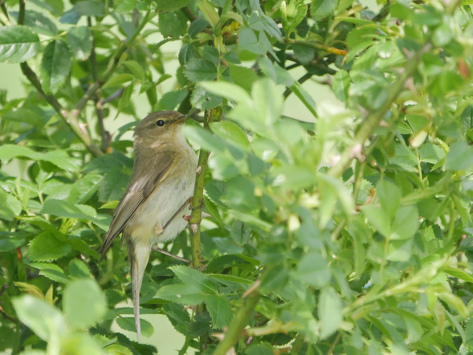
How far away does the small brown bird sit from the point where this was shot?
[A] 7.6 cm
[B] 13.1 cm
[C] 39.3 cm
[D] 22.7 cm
C
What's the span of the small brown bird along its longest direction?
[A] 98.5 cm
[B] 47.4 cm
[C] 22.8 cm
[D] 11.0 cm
D
